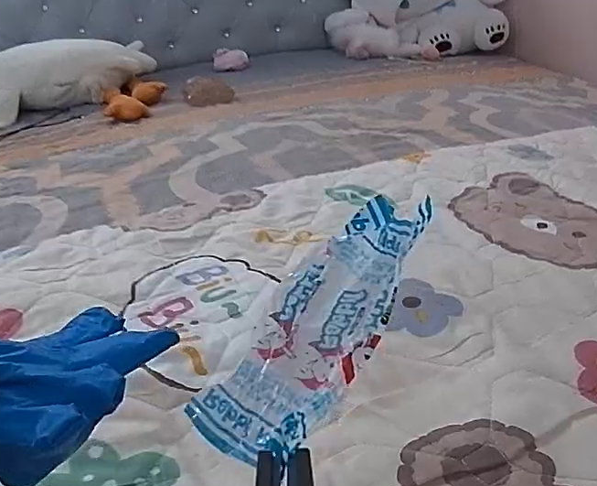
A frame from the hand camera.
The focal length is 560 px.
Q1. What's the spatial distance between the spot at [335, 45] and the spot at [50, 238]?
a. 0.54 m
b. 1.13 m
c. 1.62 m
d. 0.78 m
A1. c

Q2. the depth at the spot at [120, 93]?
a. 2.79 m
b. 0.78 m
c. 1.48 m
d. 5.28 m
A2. c

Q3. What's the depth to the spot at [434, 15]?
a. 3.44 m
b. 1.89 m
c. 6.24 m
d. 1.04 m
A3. b

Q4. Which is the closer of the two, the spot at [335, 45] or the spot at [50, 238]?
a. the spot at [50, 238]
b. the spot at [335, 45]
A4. a

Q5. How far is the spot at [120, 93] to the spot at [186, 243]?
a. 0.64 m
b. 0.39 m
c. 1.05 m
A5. c

